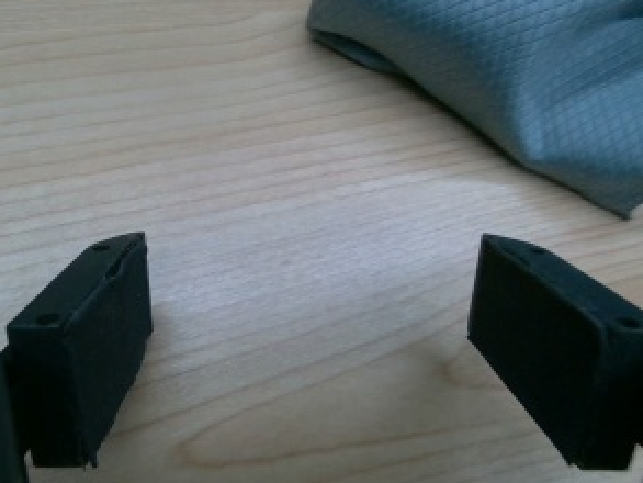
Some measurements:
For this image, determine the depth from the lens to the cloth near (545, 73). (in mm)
Somewhere near 137 mm.
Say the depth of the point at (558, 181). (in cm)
14.5 cm, roughly.
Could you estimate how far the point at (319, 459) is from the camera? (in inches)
3.8 in from the camera.
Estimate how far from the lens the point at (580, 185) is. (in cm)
14.3 cm from the camera.
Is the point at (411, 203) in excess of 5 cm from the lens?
Yes
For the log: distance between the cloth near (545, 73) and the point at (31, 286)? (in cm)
Just about 14.2 cm.
